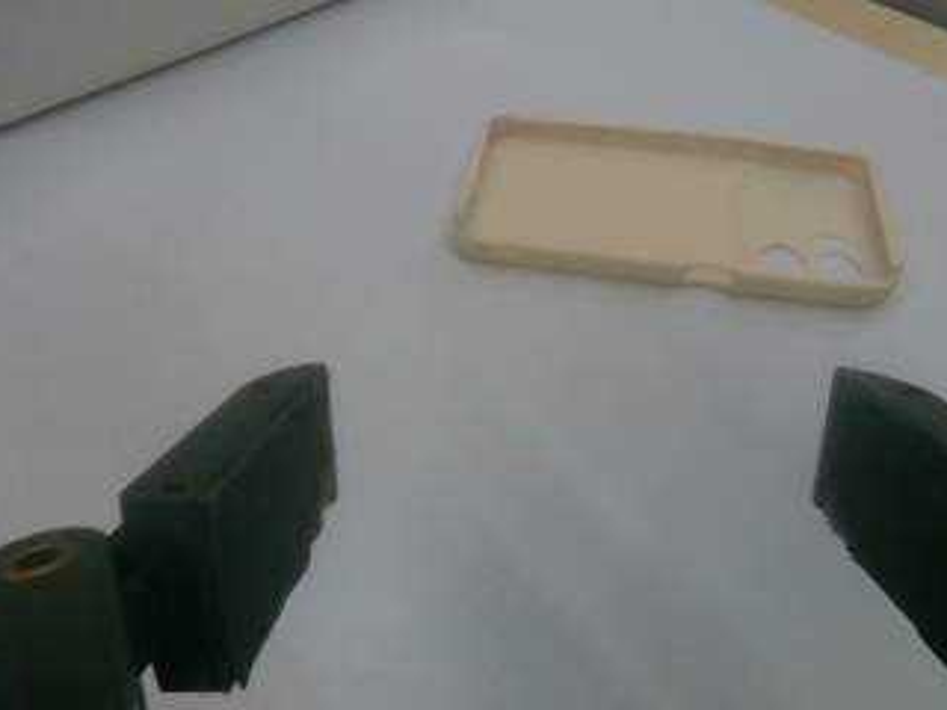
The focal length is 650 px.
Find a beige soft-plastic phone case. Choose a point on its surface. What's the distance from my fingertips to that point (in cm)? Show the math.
Where the fingertips would meet: at (567, 392), depth ≈ 11.2 cm
Beige soft-plastic phone case: at (738, 214), depth ≈ 25.7 cm
Ahead = object depth − fingertip depth = 25.7 − 11.2 = 14.5 cm
Right of the fingertips ≈ 8.0 cm
Down from the fingertips ≈ -6.3 cm
Distance = √(ahead² + right² + down²) = √(14.5² + 8.0² + (-6.3)²) = 17.7 cm
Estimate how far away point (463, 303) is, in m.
0.233
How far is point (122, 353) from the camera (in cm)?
22.1
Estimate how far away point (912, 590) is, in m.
0.081
